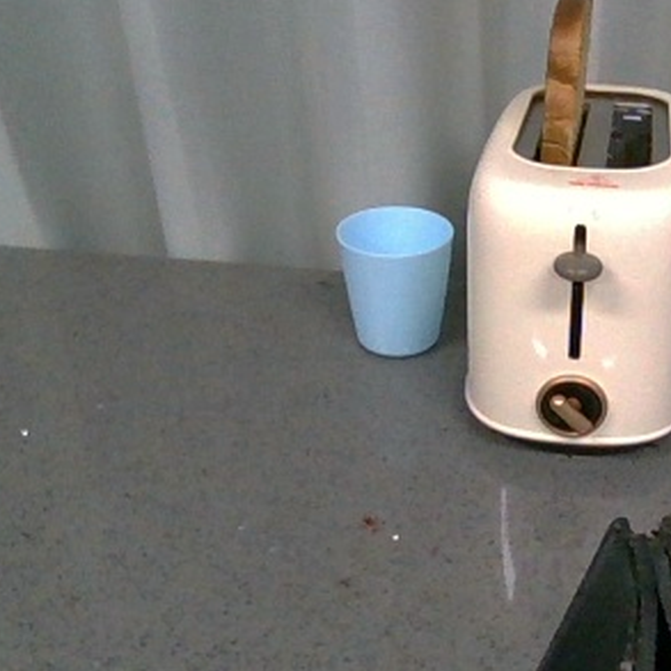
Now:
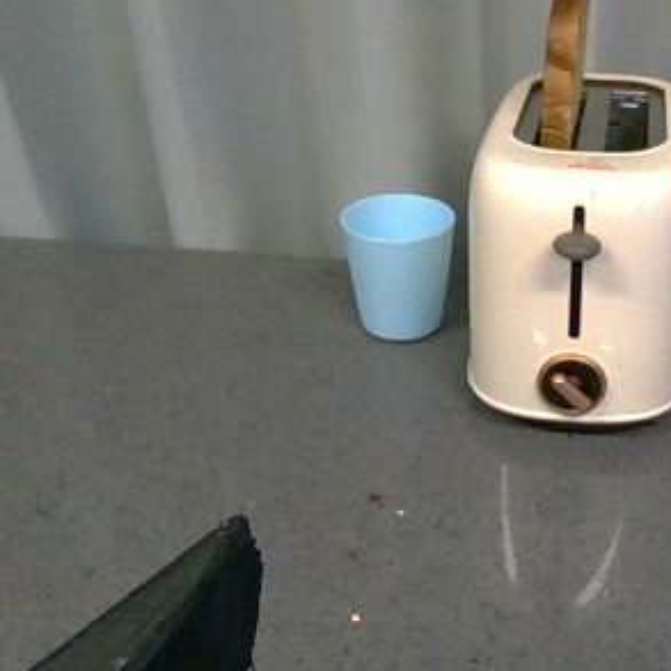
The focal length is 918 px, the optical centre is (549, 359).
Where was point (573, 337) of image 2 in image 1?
[574, 358]
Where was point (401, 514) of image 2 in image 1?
[396, 539]
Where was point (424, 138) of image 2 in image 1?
[423, 149]
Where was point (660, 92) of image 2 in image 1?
[664, 105]
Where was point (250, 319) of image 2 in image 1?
[244, 333]
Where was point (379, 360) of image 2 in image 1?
[374, 376]
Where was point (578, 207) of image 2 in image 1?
[579, 226]
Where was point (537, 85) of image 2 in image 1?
[538, 97]
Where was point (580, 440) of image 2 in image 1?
[580, 462]
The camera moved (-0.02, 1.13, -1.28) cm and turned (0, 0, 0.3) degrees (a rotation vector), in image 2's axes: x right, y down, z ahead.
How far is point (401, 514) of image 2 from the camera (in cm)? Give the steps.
Match in image 1: (396, 539)
Lens distortion: small
Corrected for the turn = (396, 539) rotated by (0, 0, -0.3) degrees = (397, 540)
Disparity in y = 540 - 514 = 26 px
Pixels from centre = 540 - 359 = 181 px
Depth = (focal length × move down - pixels from centre × move ahead) / disparity = (918 × 1.13 - 181 × (-1.28)) / 26 = (1037.34 - (-231.68)) / 26 = 1269.02 / 26 = 48.8 cm
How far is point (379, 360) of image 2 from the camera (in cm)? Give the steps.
Match in image 1: (374, 376)
Lens distortion: small
Corrected for the turn = (374, 376) rotated by (0, 0, -0.3) degrees = (374, 377)
Disparity in y = 377 - 360 = 17 px
Pixels from centre = 377 - 359 = 18 px
Depth = (focal length × move down - pixels from centre × move ahead) / disparity = (918 × 1.13 - 18 × (-1.28)) / 17 = (1037.34 - (-23.04)) / 17 = 1060.38 / 17 = 62.4 cm
